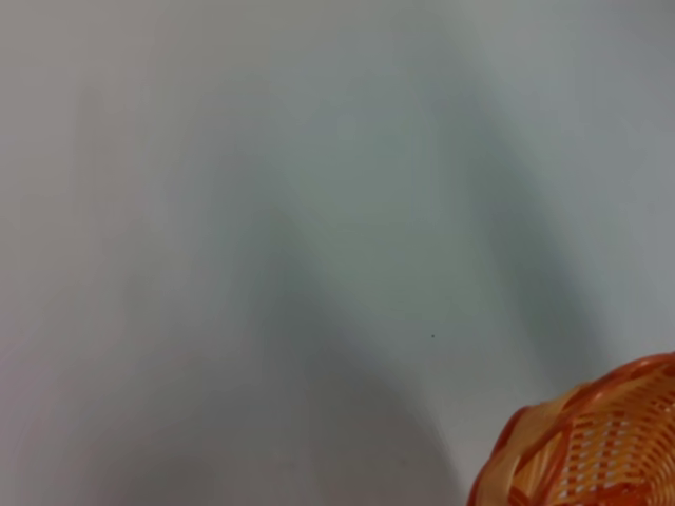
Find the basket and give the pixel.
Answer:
(601, 444)

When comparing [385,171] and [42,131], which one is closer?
[42,131]

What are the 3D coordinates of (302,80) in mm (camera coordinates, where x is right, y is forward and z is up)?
(-18, 340, 95)

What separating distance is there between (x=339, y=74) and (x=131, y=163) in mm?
123

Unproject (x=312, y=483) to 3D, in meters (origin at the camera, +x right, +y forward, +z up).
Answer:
(-0.011, 0.290, -0.100)

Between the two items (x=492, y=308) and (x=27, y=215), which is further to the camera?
(x=492, y=308)

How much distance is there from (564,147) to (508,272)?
10.3 cm

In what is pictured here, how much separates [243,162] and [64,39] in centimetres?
9.7

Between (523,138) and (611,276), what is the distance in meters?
0.100

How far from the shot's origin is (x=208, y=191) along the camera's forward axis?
305 mm

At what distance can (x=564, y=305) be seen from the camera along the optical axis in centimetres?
37.3

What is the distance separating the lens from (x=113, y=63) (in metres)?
0.304

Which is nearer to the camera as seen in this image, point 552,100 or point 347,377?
point 347,377

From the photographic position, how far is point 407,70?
368 mm

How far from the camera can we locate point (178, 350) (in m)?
0.282

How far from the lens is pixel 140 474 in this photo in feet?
0.863

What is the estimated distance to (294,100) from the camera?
0.335 metres

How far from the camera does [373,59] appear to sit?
0.361 metres
